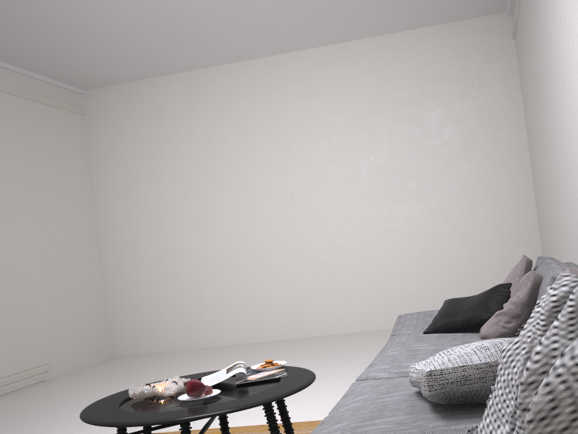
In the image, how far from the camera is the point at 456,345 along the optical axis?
117 inches

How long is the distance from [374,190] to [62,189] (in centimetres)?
346

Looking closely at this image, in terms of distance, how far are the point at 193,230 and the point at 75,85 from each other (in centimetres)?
217

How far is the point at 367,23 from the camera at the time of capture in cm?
697

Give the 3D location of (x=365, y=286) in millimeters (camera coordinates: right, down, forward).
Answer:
(849, 769, 7424)

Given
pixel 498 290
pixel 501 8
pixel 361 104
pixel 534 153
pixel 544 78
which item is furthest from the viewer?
pixel 361 104

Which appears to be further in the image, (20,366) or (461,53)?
(461,53)

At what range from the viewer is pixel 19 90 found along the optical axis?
7286 mm

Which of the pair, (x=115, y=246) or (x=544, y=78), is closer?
(x=544, y=78)

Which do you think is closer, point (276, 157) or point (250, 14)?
point (250, 14)

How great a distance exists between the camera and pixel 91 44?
681cm

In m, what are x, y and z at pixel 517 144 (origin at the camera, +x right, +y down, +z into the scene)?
(2.41, -0.77, 6.99)

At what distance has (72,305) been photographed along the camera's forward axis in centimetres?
764

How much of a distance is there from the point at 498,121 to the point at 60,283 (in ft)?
16.4

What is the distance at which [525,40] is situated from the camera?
231 inches

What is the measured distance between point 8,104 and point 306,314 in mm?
3778

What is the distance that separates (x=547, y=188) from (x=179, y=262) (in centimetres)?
432

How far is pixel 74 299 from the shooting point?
769 centimetres

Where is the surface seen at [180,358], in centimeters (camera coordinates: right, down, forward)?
(-115, 151, 727)

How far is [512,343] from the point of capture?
60.6 inches

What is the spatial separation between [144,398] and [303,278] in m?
4.83

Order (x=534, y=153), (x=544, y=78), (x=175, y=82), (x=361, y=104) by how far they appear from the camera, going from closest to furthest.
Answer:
(x=544, y=78) → (x=534, y=153) → (x=361, y=104) → (x=175, y=82)

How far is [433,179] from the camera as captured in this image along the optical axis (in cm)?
724
